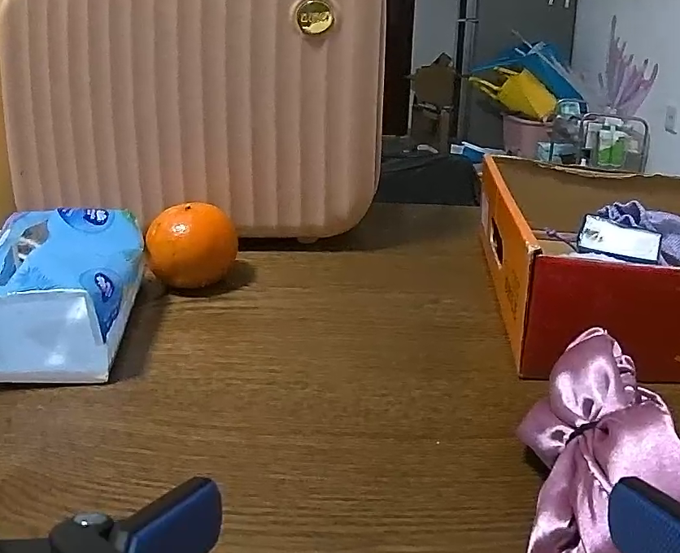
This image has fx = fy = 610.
(1) Pixel [446, 98] is less than 90 in from camera, true?
Solution: No
(2) Pixel [74, 472] is less than 6 in from camera, true?
Solution: No
(3) Pixel [226, 215] is less than 10 in from camera, true?
Solution: No
